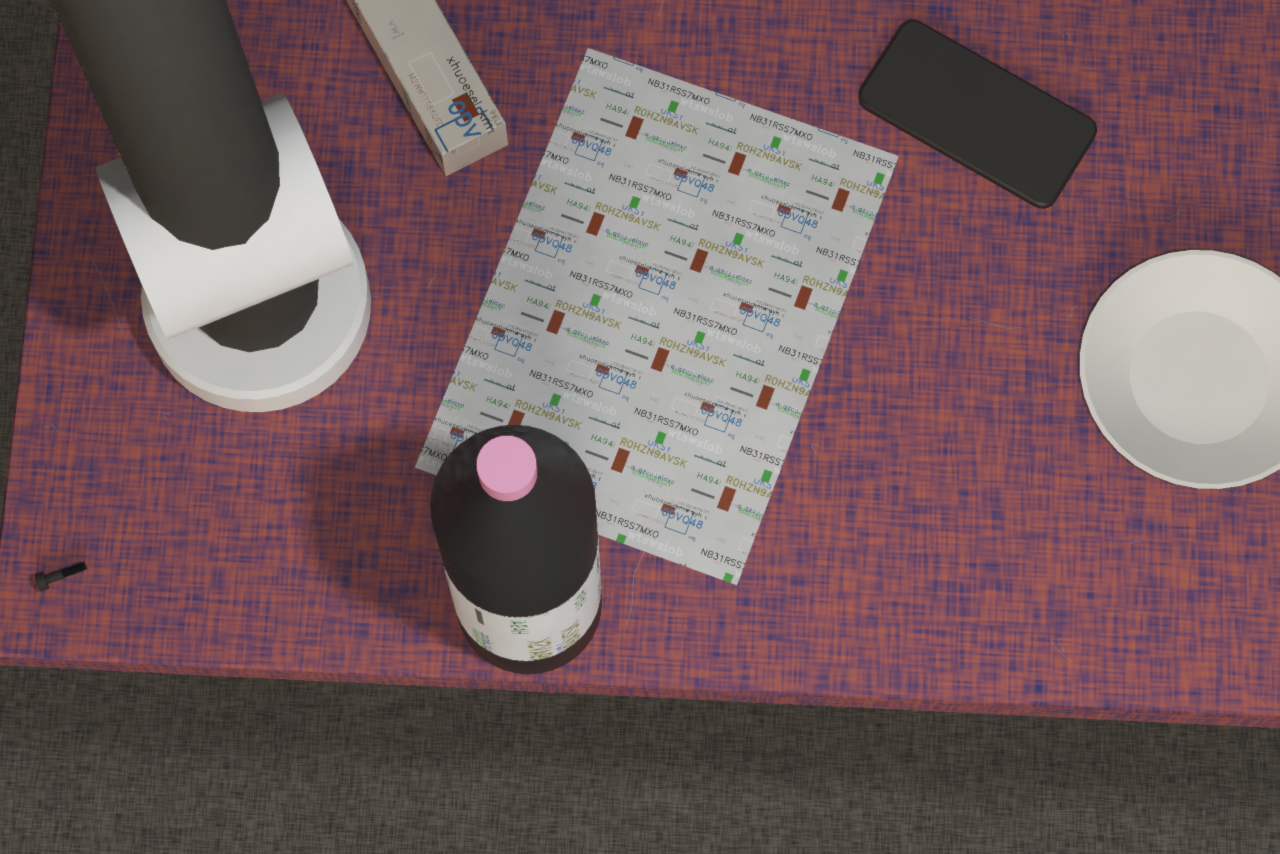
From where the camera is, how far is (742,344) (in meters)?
1.85

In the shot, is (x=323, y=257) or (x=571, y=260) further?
(x=571, y=260)

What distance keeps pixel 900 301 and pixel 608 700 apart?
0.78 meters

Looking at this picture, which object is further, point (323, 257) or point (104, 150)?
point (104, 150)

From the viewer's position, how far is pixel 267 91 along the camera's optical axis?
1.90m

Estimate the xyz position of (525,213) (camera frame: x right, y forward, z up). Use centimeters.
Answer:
(-7.2, 187.6, 13.4)

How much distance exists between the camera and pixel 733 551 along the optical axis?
181.5cm

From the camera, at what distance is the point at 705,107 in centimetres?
189.6

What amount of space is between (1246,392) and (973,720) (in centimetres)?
76.3

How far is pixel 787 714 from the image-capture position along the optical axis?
254.7 centimetres

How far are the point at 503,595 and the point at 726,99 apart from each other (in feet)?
1.45

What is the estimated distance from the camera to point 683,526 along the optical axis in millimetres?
1819

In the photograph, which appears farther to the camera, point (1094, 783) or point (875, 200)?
point (1094, 783)

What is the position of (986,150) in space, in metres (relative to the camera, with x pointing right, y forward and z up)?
(0.218, 1.879, 0.174)

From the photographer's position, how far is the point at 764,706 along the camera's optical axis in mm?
2549

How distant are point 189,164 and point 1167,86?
0.67 meters

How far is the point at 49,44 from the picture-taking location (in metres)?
2.72
